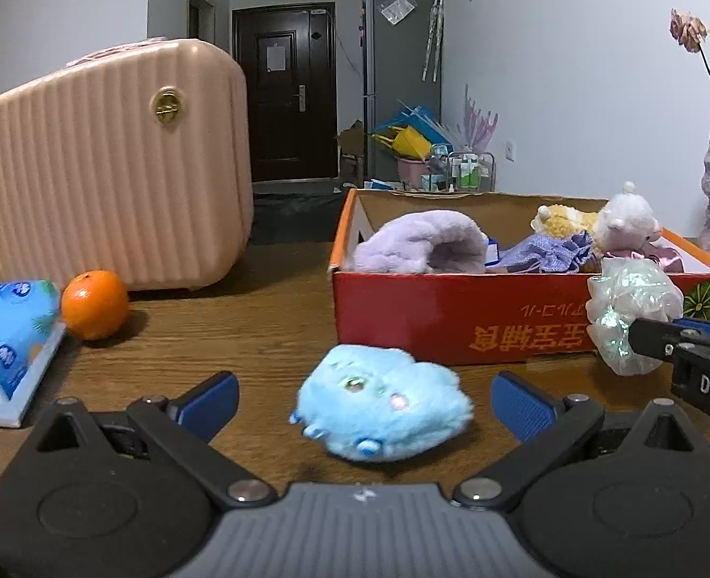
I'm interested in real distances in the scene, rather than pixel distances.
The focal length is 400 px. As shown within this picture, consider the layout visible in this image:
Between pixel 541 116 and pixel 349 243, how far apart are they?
4.660ft

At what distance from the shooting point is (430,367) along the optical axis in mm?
213

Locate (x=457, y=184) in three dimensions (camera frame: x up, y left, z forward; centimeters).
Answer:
(49.9, -49.2, 182.4)

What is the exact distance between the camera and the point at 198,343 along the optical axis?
29.3cm

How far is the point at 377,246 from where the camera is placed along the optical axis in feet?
0.811

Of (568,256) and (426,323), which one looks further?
(568,256)

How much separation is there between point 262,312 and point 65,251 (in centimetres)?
21.7

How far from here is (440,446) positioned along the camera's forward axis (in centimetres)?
19.8

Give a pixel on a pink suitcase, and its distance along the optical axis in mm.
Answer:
(114,172), 293 mm

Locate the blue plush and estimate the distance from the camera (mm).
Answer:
(385, 406), 180 mm

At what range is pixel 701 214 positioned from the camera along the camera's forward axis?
628mm

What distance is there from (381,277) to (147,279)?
23.9 centimetres

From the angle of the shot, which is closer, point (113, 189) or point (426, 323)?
point (426, 323)

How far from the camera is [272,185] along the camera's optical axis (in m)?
4.426

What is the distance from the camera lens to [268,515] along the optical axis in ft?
0.178

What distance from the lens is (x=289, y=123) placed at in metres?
4.271

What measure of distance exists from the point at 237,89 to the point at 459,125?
7.494 ft

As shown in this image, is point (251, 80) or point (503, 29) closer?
point (503, 29)

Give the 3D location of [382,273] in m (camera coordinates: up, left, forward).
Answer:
(0.009, -0.016, 0.232)
